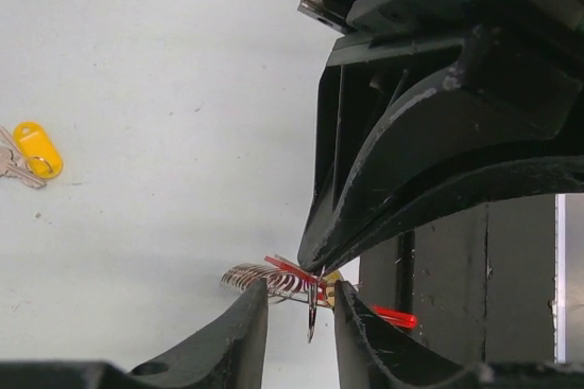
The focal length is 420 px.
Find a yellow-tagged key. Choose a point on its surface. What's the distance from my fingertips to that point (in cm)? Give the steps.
Where the fingertips would meet: at (298, 288), depth ≈ 14.9 cm
Yellow-tagged key: at (41, 157), depth ≈ 30.9 cm
Ahead = object depth − fingertip depth = 30.9 − 14.9 = 16.0 cm
Right of the fingertips ≈ -19.5 cm
Down from the fingertips ≈ -7.9 cm
Straight-line distance = √(ahead² + right² + down²) = √(16.0² + (-19.5)² + (-7.9)²) = 26.4 cm
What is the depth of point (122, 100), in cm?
32.4
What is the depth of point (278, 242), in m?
0.32
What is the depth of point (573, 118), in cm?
7.6
